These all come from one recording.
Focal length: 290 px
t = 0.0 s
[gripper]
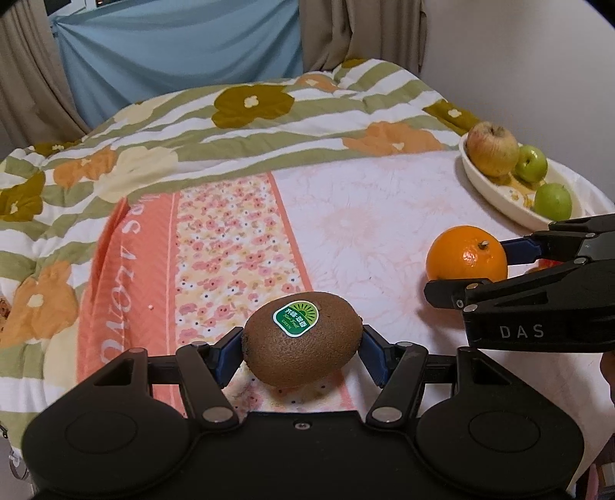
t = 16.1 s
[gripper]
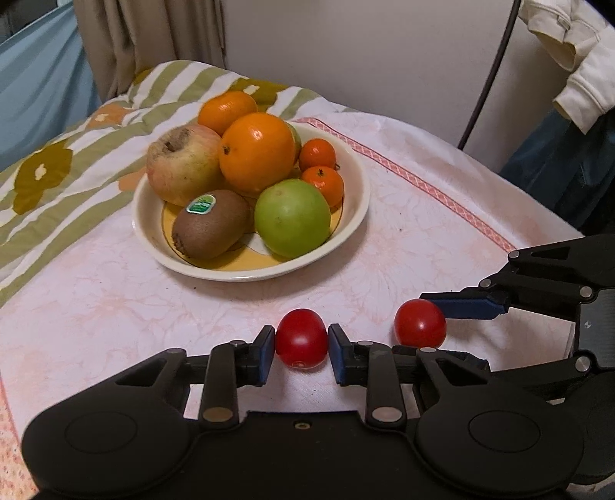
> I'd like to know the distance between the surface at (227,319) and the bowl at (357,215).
Roughly 11.4 cm.
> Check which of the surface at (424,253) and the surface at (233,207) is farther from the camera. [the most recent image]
My answer is the surface at (424,253).
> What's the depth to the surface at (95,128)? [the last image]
58.6 cm from the camera.
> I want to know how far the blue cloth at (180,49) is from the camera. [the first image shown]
Depth: 94.9 cm.
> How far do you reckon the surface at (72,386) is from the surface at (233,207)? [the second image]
I get 18.4 cm.
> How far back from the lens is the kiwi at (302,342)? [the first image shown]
Depth: 12.3 cm.
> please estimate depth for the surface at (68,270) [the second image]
The surface at (68,270) sits about 20.1 cm away.
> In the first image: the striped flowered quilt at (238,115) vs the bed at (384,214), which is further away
The striped flowered quilt sits farther back.
